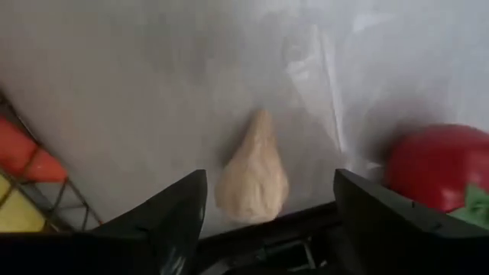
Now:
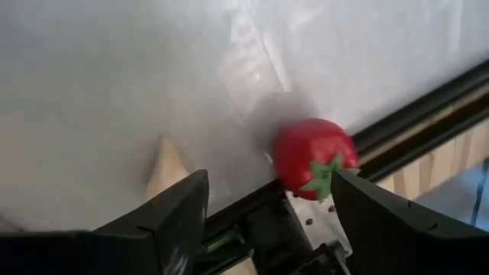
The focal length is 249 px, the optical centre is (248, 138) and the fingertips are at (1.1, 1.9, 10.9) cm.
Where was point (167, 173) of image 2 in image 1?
[258, 155]
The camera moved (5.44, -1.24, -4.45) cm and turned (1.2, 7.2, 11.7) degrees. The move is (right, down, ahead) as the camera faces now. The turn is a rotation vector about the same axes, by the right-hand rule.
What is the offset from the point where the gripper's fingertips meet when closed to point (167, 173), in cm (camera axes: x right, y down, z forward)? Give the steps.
Same point in image 1: (258, 155)
Lens distortion: small
Corrected for the turn = (258, 155) rotated by (-1.2, -7.2, -11.7) degrees = (231, 161)
Parallax in x = 231 - 167 = 64 px
Pixels from centre = 231 - 248 = -17 px
Depth = (focal length × move right - pixels from centre × move ahead) / parallax = (249 × 5.44 - (-17) × (-4.45)) / 64 = (1354.56 - 75.65) / 64 = 1278.91 / 64 = 20.0 cm
Right of the camera = (x - centre x) × depth / focal length = (167 - 248) × 20.0 / 249 = -6.5 cm
Down from the camera = (y - centre y) × depth / focal length = (173 - 138) × 20.0 / 249 = 2.8 cm
Offset = (right, down, depth) - fingertips = (-6.5, 2.8, 20.0) - (1.1, 1.9, 10.9) = (-7.6, 0.9, 9.1) cm
If I closed now, would that point be between the fingertips? no
